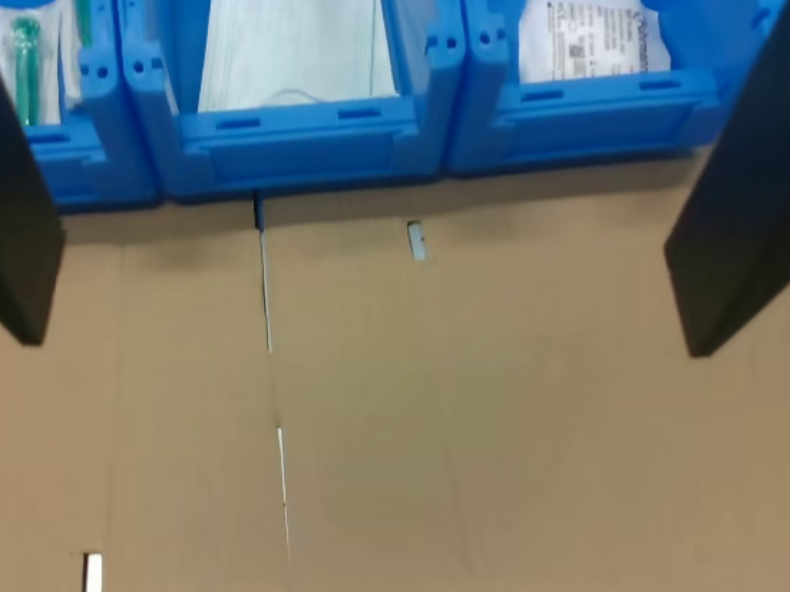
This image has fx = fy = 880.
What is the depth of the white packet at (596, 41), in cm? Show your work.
Physical span ≈ 8.1 cm
Edge pixels: (519, 41), (661, 41)
Span in the image = 661 − 519 = 142 px
Depth = focal length × physical span / span in the image = 880 × 8.1 / 142 = 50.2 cm
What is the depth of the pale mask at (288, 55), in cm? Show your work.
Physical span ≈ 10.2 cm
Edge pixels: (205, 55), (387, 55)
Span in the image = 387 − 205 = 182 px
Depth = focal length × physical span / span in the image = 880 × 10.2 / 182 = 49.3 cm
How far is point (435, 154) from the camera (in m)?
0.454
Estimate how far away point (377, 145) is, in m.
0.445
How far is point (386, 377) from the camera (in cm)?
41.9
